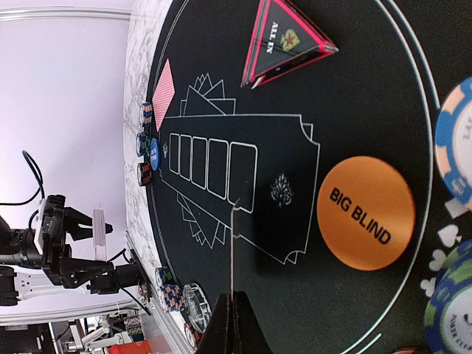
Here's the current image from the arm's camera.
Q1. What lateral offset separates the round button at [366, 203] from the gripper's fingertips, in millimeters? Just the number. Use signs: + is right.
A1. 55

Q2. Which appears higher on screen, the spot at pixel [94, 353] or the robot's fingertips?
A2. the robot's fingertips

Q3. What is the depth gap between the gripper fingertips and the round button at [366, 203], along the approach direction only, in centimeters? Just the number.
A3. 1.7

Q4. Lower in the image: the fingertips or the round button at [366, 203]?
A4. the fingertips

